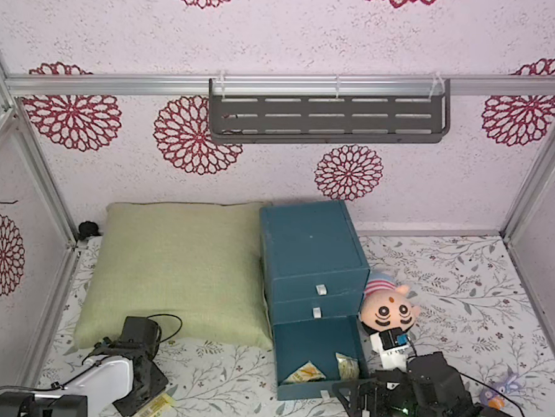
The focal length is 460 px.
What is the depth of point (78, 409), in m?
0.478
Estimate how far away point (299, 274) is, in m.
0.858
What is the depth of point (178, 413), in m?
0.926
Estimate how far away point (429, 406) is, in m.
0.641
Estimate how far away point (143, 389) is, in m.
0.779
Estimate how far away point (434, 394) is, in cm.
62.9
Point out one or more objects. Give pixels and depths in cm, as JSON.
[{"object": "teal drawer cabinet", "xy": [315, 259], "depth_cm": 89.4}]
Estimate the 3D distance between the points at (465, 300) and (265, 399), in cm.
54.1
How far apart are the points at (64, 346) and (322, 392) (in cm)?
57.1
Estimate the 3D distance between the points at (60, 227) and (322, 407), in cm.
82.8
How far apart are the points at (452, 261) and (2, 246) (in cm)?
105.7
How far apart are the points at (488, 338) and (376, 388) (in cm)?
46.2
